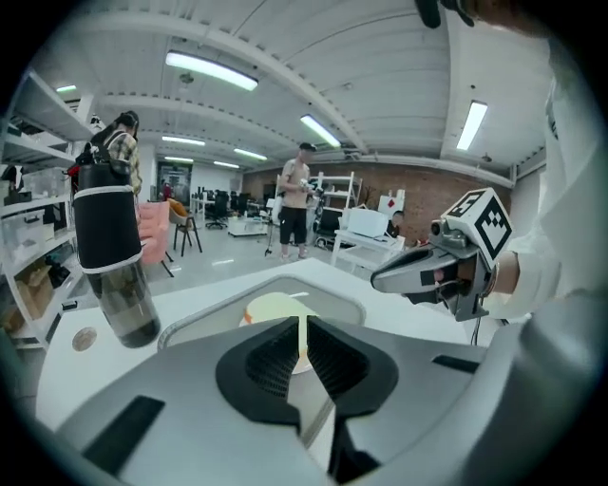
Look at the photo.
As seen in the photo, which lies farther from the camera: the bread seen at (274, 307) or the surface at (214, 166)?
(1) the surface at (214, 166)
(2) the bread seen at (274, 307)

(1)

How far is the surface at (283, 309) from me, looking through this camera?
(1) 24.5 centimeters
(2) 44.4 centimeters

(1)

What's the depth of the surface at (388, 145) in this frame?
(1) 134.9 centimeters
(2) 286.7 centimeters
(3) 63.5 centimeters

(2)

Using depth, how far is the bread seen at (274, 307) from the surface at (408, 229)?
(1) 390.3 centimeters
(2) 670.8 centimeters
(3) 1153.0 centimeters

(1)

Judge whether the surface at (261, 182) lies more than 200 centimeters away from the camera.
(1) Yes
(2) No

(1)

